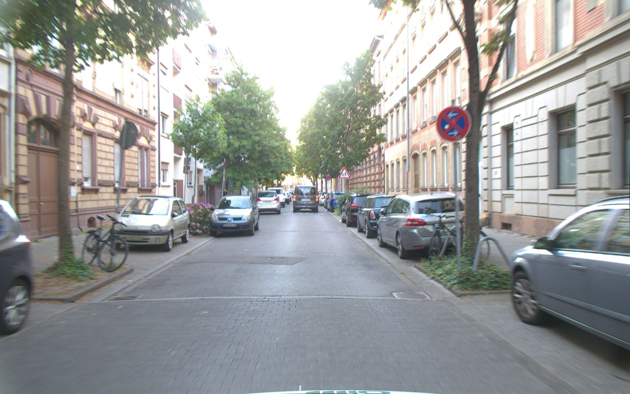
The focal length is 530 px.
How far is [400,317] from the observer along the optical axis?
6807 mm

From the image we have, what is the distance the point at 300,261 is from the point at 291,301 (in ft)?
15.7

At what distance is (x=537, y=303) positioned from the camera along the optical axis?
6.28 m

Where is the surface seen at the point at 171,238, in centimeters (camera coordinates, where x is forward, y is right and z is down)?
(1479, -414, 118)

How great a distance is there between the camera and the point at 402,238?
12.7 meters

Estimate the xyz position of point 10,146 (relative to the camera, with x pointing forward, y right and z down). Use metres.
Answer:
(14.72, -8.61, -1.25)

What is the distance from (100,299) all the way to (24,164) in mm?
8831

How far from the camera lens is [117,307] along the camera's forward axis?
24.6ft

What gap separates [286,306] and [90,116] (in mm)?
15721

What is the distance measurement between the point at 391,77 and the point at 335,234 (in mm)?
23669

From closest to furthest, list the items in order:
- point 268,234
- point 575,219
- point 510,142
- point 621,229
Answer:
1. point 621,229
2. point 575,219
3. point 510,142
4. point 268,234

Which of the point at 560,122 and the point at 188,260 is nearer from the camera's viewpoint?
the point at 188,260

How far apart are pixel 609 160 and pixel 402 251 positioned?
194 inches

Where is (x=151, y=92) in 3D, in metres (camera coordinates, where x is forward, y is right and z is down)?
(28.72, -9.16, -5.24)

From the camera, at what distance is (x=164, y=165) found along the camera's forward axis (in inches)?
1243

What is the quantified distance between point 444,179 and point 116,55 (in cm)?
1747

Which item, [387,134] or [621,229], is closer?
[621,229]

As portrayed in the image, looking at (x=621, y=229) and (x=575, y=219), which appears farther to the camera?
(x=575, y=219)

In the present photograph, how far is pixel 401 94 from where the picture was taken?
35.9 meters

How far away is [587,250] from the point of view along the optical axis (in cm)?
512

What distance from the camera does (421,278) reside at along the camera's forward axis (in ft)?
31.6

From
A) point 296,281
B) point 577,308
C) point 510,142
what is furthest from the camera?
point 510,142

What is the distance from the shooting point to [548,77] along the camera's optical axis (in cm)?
1473
